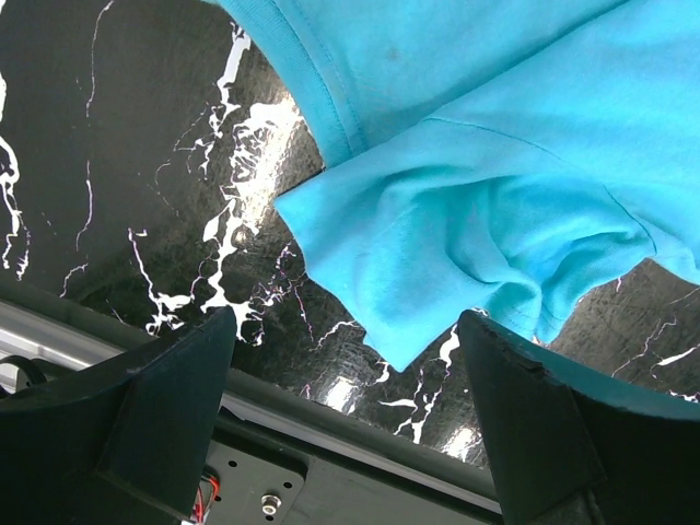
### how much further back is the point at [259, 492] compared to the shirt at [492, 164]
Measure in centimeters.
12.3 centimetres

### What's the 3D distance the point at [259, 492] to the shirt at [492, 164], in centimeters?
26.8 centimetres

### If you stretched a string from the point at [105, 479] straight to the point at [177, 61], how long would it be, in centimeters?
18.1 centimetres

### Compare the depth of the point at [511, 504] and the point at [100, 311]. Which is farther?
the point at [100, 311]

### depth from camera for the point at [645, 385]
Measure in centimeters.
23.9 centimetres

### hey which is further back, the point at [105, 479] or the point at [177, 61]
the point at [177, 61]

